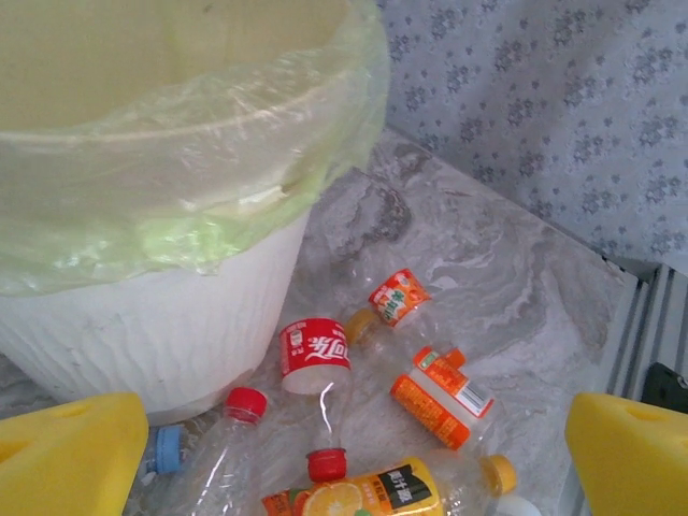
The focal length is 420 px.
Q1. Out of the red-labelled bottle at [315, 353] and the bin at [161, 312], which is closer to the end effector?
A1. bin

Q2. is the gripper right of the red cap at [246, 404]
(Y/N)
A2. Y

Q3. Which way must you shift to be aligned with the orange-juice bottle at [376, 495]: left or right?
A3. right

Q4. how far do the fingers have to go forward to get to the red cap at [246, 404]
Measure in centimetres. Roughly is fine. Number only.
A4. 18

